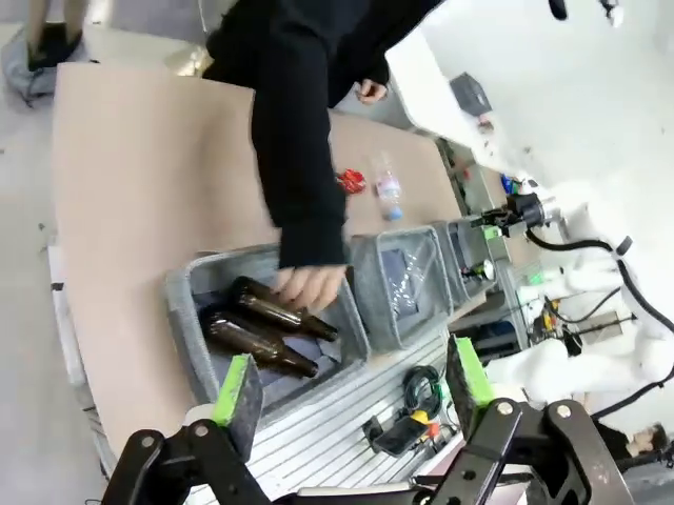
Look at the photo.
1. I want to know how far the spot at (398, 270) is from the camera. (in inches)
34.5 inches
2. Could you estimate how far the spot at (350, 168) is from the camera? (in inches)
31.6 inches
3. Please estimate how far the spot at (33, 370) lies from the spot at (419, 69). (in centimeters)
183.3 centimeters
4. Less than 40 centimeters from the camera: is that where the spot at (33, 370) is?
No
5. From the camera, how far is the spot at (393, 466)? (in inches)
34.6 inches
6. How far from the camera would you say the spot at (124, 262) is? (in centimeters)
44.0 centimeters
